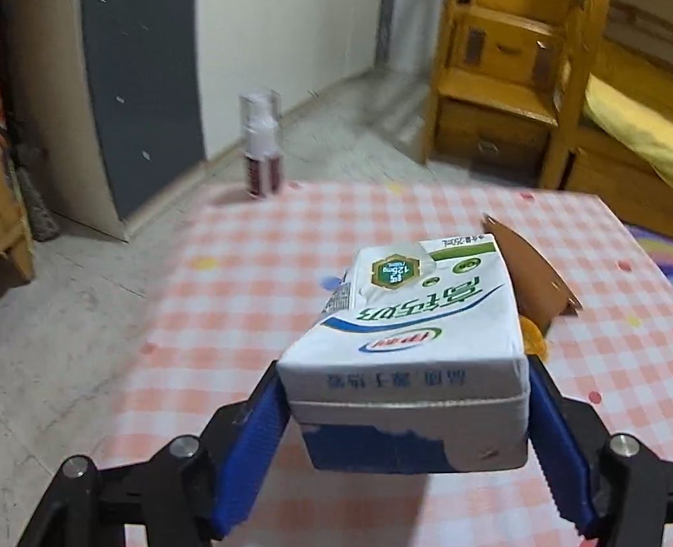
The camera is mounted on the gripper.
Question: Distance from pixel (362,368) to the checked table @ (379,532) in inches?
Answer: 4.4 inches

Question: Depth reading at pixel (101,277) in inches?
Answer: 35.5 inches

Question: Relative to the camera, is the checked table @ (379,532) nearer than pixel (226,379)? (yes/no)
Answer: yes

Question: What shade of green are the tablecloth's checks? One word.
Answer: Pink

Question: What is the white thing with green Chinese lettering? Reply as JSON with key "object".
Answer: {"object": "milk carton"}

Question: what is distance of pixel (526,525) to the camera
[inches]
Answer: 5.9 inches

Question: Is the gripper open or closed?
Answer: Closed around an object

